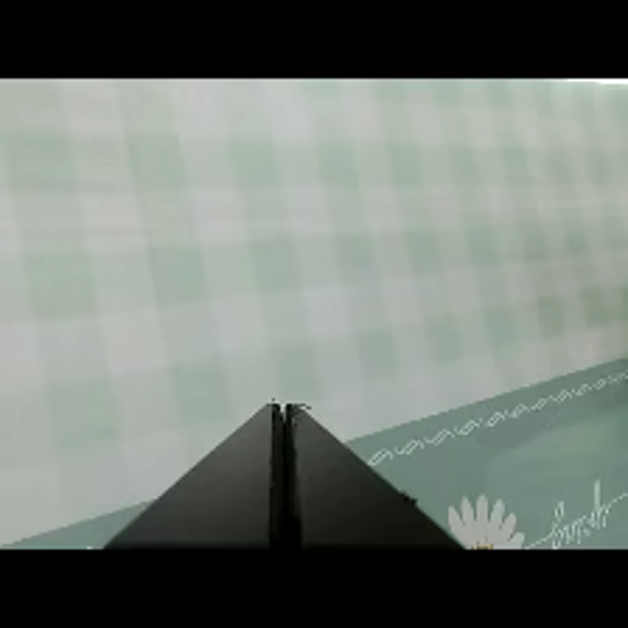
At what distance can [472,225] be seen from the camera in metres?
0.62

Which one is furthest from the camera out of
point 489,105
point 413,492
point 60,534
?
point 489,105

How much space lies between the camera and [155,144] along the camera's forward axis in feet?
1.48

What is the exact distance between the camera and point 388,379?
1.744ft

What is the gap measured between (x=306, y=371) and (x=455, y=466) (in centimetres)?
16.3

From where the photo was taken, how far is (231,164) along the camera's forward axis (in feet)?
1.59

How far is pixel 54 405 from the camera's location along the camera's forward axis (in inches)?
15.22

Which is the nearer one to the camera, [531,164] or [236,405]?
[236,405]

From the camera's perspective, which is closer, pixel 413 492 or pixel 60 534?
pixel 60 534

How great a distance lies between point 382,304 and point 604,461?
0.31m

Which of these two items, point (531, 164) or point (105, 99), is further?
point (531, 164)

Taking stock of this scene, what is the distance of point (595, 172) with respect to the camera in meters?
0.76

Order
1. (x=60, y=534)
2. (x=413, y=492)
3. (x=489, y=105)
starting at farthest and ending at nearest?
(x=489, y=105) > (x=413, y=492) > (x=60, y=534)

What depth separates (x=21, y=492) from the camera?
36.9 cm

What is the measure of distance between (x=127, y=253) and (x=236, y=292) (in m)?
0.08

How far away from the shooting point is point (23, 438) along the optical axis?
37.4cm

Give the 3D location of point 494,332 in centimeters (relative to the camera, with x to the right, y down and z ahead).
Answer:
(18.4, 0.7, 61.3)

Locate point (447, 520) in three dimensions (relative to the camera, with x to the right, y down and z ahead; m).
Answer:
(0.124, 0.157, 0.540)

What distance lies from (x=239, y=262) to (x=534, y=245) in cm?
34.1

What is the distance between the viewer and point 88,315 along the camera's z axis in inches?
16.01

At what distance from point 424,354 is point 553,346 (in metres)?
0.18

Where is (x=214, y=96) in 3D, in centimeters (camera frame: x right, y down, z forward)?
(-5.6, -16.4, 48.4)

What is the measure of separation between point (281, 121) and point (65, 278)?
8.37 inches
